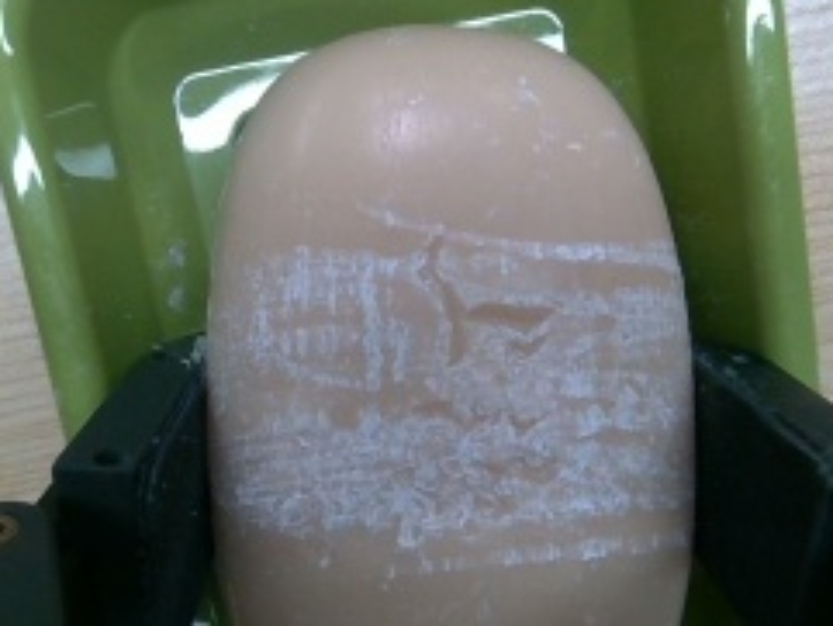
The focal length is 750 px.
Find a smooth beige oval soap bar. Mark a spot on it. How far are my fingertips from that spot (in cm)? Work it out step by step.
Where the fingertips would meet: at (437, 390), depth ≈ 11.2 cm
Smooth beige oval soap bar: at (447, 340), depth ≈ 7.1 cm
Forward = object depth − fingertip depth = 7.1 − 11.2 = -4.1 cm
Right of the fingertips ≈ -0.3 cm
Down from the fingertips ≈ -0.5 cm
Straight-line distance = √(forward² + right² + down²) = √((-4.1)² + (-0.3)² + (-0.5)²) = 4.1 cm
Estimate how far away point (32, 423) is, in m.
0.128
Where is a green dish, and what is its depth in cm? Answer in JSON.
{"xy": [133, 53], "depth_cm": 10.9}
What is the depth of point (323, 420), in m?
0.072
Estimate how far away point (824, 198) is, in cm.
12.3
